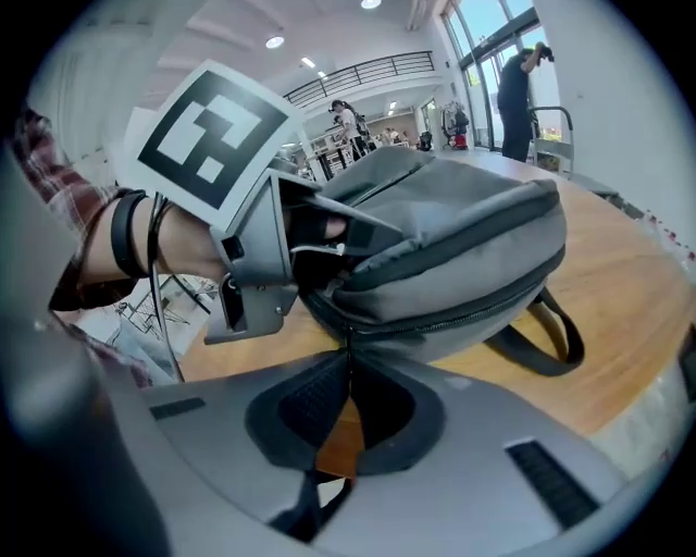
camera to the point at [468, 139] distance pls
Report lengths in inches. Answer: 138.6 in
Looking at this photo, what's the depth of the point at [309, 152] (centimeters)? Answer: 560.6 cm
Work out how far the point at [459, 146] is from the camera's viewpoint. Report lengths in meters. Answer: 3.803 m
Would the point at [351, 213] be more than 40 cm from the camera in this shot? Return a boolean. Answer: false
